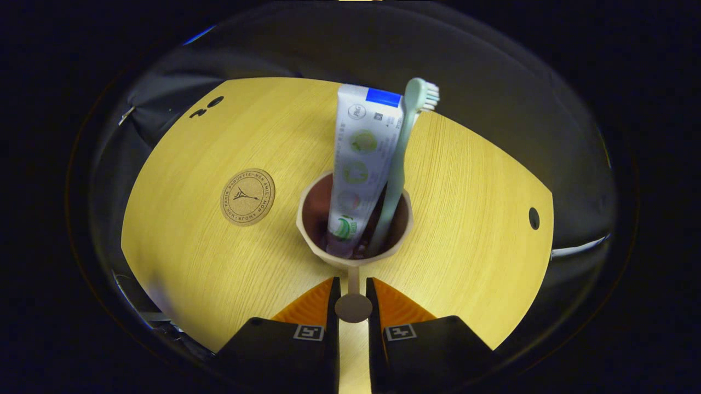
1. Which lies at a shorter distance from the camera: the cup handle at [353, 307] or the coaster at [247, 196]?
the cup handle
2. Which lies at a shorter distance from the camera: the surface at [399, 261] or the surface at [433, 157]?
the surface at [399, 261]
3. Which lies at a shorter distance from the camera: the surface at [237, 138] or the surface at [445, 312]?
the surface at [445, 312]
4. How much distance separates the camera from the surface at [237, 263], in meters?
approximately 0.186 meters
5. Where along the depth axis is the surface at [295, 268], counting from the camera, in meters?
approximately 0.192 meters
6. Estimate the distance that separates the surface at [445, 312] and the cup handle at [353, 307]. Report lengths in meters.
approximately 0.187 meters
7. I'd like the distance from the camera to the surface at [466, 261]. Report lengths in meters.
approximately 0.202 meters
